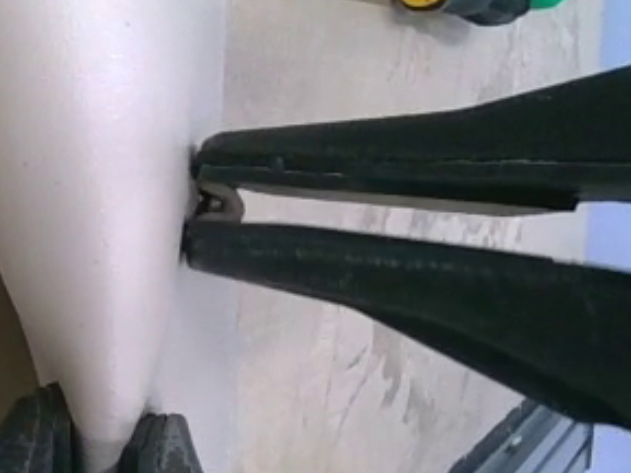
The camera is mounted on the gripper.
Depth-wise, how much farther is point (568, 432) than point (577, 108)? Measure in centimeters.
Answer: 58.2 centimetres
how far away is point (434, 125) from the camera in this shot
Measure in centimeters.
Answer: 12.7 centimetres
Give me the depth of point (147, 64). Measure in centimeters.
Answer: 13.6 centimetres
